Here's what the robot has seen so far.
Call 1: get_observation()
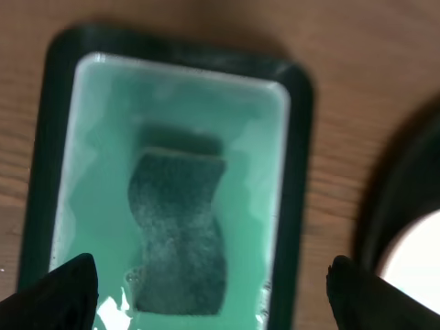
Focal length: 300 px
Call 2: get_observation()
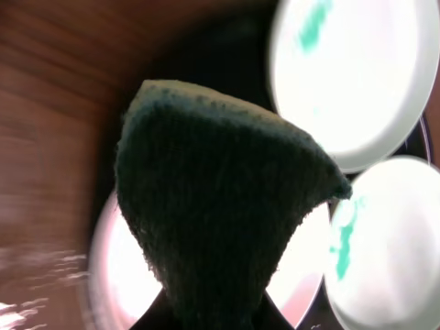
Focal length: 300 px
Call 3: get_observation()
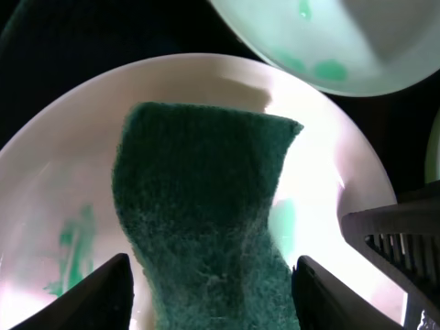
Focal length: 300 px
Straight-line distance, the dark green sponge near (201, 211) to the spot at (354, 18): 13.0cm.
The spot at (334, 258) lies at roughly 15.2cm from the camera.
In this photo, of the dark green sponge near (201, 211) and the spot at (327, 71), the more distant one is the spot at (327, 71).
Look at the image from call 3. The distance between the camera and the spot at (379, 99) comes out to 16.8cm.
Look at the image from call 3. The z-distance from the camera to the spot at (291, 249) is 14.5cm.
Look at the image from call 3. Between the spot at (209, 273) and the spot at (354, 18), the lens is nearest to the spot at (209, 273).
